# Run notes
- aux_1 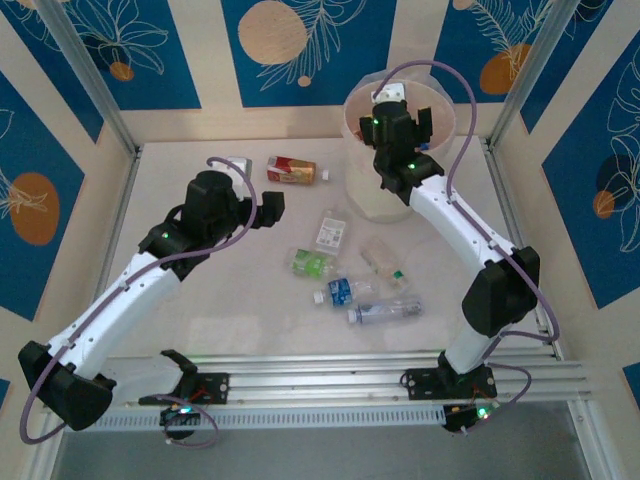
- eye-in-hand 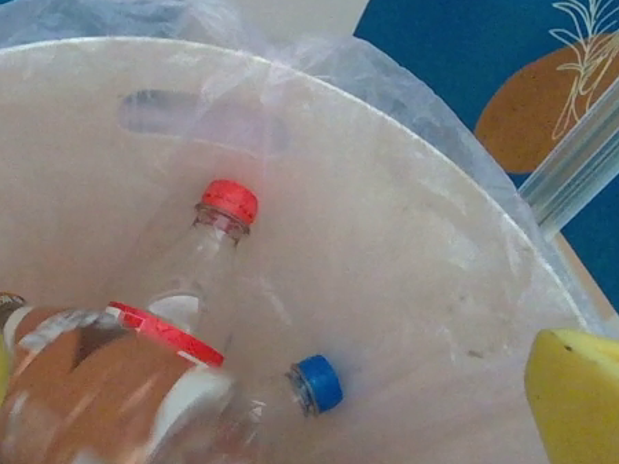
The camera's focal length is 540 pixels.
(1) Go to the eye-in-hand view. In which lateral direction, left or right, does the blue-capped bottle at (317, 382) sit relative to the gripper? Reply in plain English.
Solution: For the blue-capped bottle at (317, 382), it's right.
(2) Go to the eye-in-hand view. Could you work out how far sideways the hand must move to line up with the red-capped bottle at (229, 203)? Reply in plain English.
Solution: Should be 1.8 cm to the left.
